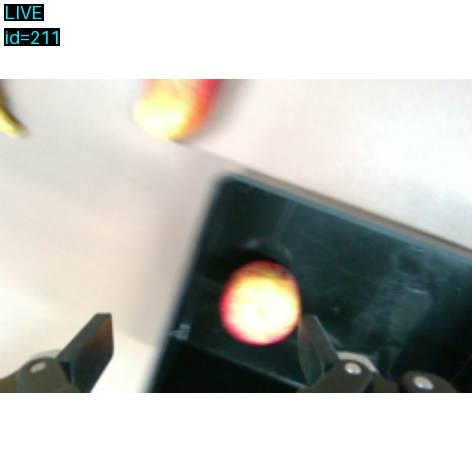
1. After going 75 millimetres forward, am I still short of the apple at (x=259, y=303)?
Yes
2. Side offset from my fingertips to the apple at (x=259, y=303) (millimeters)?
Right 40 millimetres
